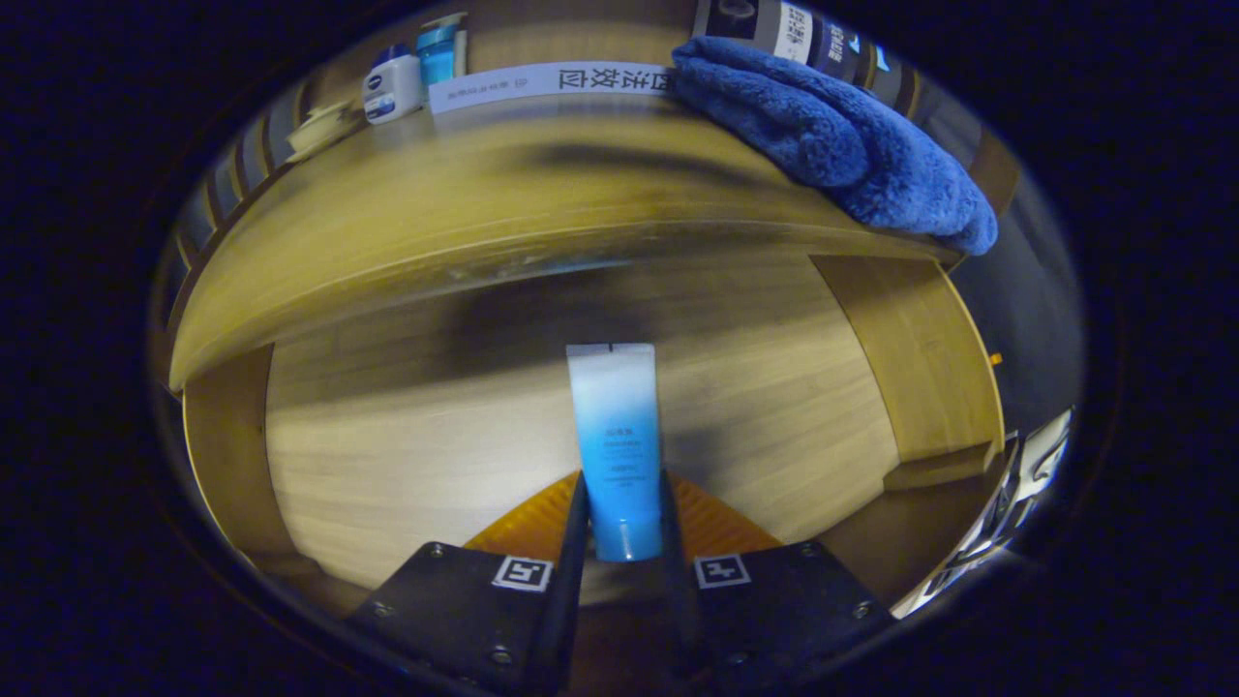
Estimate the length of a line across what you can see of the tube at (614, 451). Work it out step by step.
Actual size ≈ 3.6 cm
Edge pixels: (579, 455), (661, 448)
Size in the image = √((661 - 579)² + (455 - 448)²) = 82 px
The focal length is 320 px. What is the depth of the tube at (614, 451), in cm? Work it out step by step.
Distance = focal length × actual size / size in the image = 320 × 3.6 / 82 = 14.0 cm
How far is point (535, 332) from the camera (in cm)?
17.1
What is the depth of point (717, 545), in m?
0.08
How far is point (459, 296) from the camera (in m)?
0.17
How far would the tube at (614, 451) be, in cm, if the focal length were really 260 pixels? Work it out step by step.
Distance = focal length × actual size / size in the image = 260 × 3.6 / 82 = 11.4 cm
